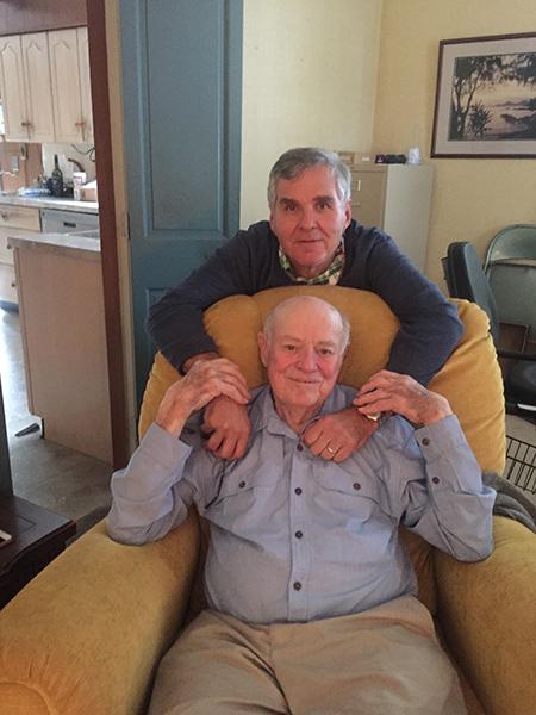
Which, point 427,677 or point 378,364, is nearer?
point 427,677

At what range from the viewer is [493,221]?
351 centimetres

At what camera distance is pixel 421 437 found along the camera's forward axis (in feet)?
3.86

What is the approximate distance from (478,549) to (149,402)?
0.83 m

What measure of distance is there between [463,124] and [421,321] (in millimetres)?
2575

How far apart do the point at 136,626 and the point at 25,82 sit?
5.04 metres

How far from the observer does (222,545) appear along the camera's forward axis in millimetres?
1236

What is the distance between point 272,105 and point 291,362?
1923 mm

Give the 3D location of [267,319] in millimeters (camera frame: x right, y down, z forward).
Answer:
(-1, -86, 1324)

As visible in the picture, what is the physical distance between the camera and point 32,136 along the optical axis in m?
4.98

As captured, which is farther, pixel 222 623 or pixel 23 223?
pixel 23 223

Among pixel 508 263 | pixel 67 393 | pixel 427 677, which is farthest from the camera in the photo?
pixel 508 263

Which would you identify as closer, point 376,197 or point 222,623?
point 222,623

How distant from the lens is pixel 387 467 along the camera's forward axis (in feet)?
4.09

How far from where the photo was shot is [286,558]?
45.8 inches

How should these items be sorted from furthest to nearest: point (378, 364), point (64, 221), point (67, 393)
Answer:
1. point (64, 221)
2. point (67, 393)
3. point (378, 364)

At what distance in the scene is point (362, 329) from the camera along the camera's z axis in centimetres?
146

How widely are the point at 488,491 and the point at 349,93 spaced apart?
288 centimetres

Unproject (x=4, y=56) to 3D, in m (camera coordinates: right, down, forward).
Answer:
(-2.24, -2.55, 4.90)

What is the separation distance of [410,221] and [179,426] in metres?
2.69

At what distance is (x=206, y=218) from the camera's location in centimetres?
249

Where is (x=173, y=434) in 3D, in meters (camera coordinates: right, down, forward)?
(-0.19, 0.15, 1.16)

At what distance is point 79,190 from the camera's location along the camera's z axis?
16.0ft
